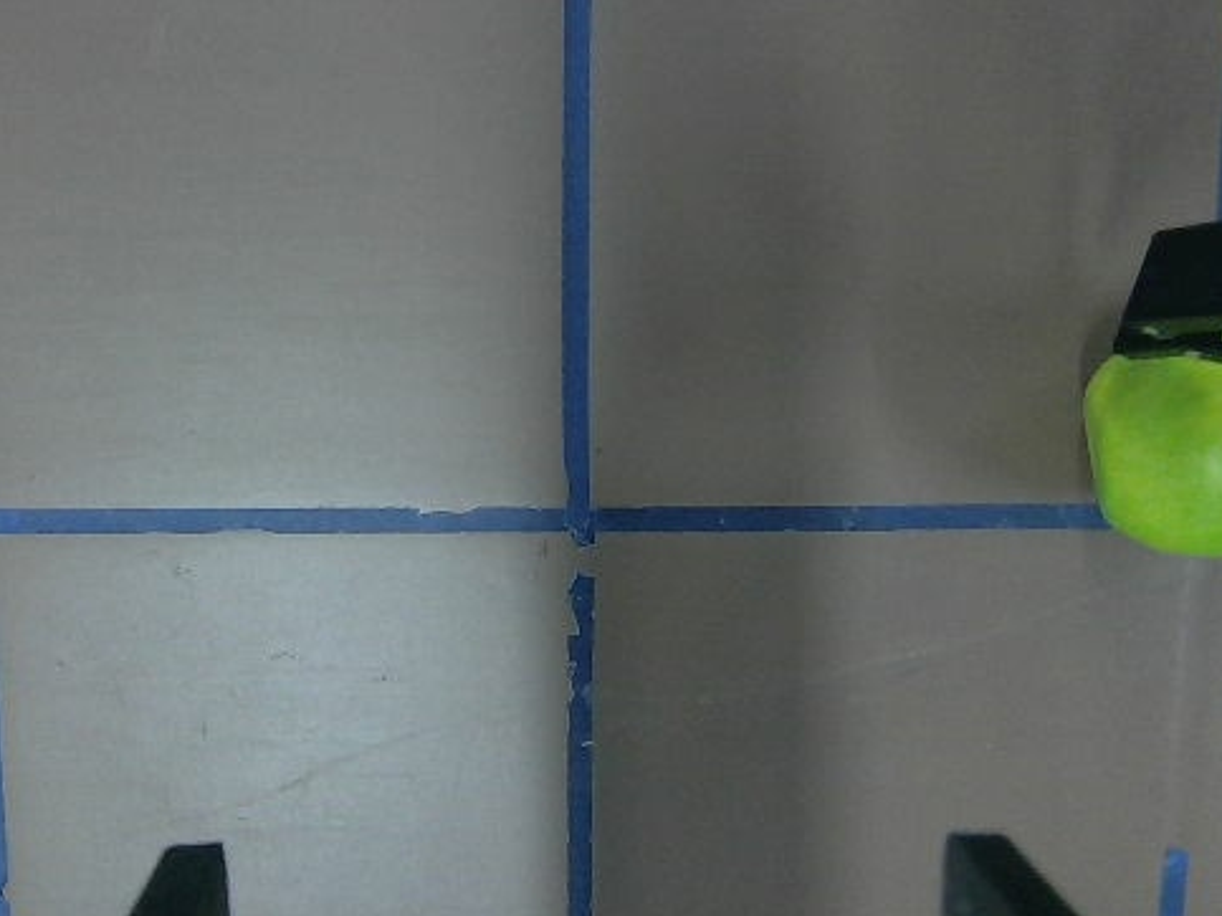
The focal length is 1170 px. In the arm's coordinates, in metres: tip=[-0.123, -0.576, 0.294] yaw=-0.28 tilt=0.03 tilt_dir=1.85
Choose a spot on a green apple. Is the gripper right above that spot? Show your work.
Green apple: at (1185, 431)
Going straight down, the gripper lands at: (538, 522)
Offset right in the image ≈ 0.214 m
Offset up in the image ≈ 0.038 m
Image right, in the arm's axes = (cos(yaw), sin(yaw)) = (cos(-0.28), sin(-0.28)) = (0.961, -0.276)
Image up, in the arm's axes = (-sin(yaw), cos(yaw)) = (0.276, 0.961)
Move = offset right · image right + offset up · image up = 0.214 · (0.961, -0.276) + 0.038 · (0.276, 0.961) = (0.216, -0.023) m
Goal = tip + move = (-0.123, -0.576) + (0.216, -0.023) = (0.093, -0.599) m
Length of the move = √(0.216² + (-0.023)²) = 0.217 m
Lined up (within 0.02 m)? 0.217 ≥ 0.02, so no
